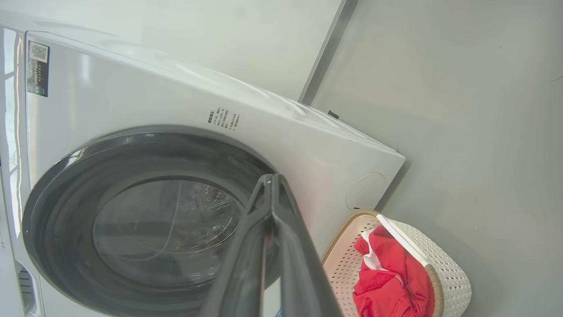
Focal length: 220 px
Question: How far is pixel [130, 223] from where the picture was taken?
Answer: 43.7 cm

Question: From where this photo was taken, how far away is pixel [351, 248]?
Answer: 50.6 cm

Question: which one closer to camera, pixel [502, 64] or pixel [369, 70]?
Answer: pixel [502, 64]

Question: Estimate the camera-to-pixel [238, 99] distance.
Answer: 36.8 cm

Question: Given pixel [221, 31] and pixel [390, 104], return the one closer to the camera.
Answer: pixel [390, 104]

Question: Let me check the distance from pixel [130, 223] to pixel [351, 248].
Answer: 48.0 cm

